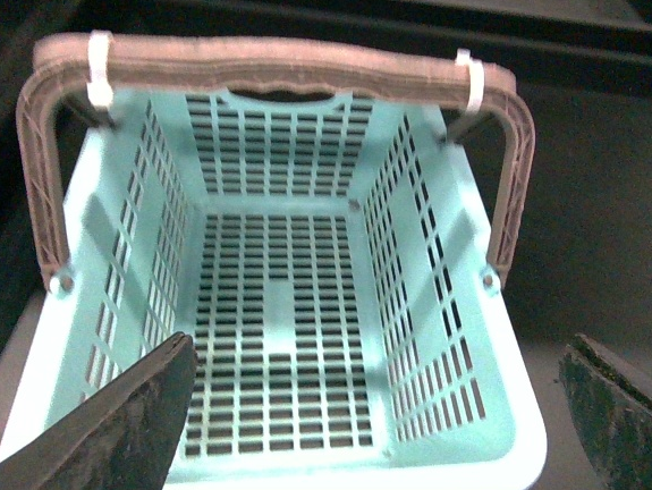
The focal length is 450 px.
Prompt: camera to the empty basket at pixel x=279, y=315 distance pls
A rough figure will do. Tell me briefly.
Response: Around 0.48 m.

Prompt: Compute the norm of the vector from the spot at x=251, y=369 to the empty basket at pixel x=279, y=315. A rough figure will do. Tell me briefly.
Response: roughly 0.06 m

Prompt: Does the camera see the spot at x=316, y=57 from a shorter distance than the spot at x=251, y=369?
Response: Yep.

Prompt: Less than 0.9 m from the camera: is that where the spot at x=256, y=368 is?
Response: Yep.

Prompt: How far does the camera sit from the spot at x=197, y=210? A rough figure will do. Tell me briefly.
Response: I'd estimate 0.54 m.

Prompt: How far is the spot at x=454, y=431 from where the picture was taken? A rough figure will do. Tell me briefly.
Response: It's about 0.32 m away.

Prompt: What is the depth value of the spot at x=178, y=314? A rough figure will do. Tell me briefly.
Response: Looks like 0.46 m.

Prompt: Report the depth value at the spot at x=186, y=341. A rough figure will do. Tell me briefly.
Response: Maybe 0.10 m.

